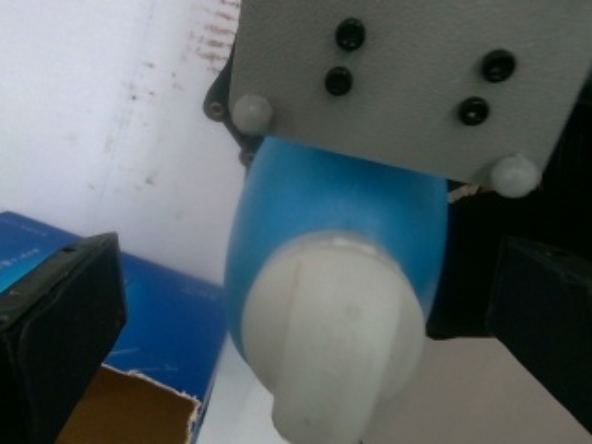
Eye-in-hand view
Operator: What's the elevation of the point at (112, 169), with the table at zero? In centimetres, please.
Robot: 0.0
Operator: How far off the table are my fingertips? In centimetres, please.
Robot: 25.9
